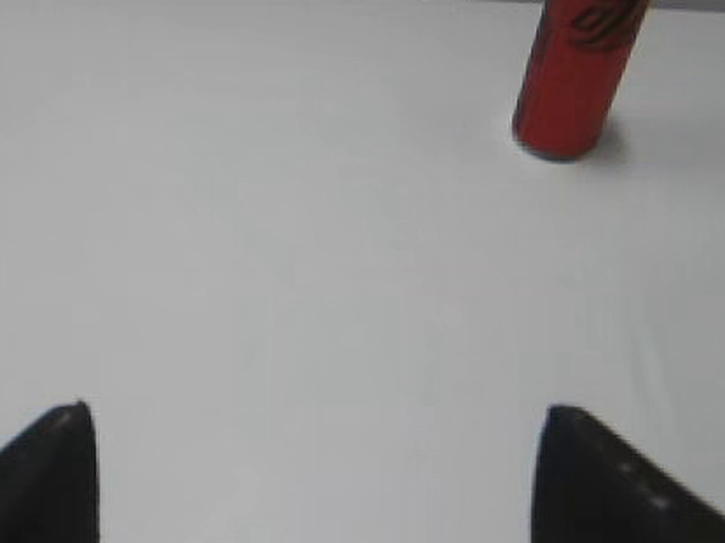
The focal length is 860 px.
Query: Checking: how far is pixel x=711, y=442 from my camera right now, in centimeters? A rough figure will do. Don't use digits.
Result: Forty-two centimetres.
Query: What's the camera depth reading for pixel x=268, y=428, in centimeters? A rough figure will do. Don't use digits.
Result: Forty centimetres.
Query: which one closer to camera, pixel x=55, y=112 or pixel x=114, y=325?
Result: Pixel x=114, y=325.
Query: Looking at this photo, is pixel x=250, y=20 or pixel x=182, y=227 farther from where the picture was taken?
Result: Pixel x=250, y=20.
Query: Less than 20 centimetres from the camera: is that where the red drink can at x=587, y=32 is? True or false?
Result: False.
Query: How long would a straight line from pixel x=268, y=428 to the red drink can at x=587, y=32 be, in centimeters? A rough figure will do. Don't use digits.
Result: Twenty-eight centimetres.
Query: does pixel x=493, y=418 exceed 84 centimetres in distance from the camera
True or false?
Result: False.
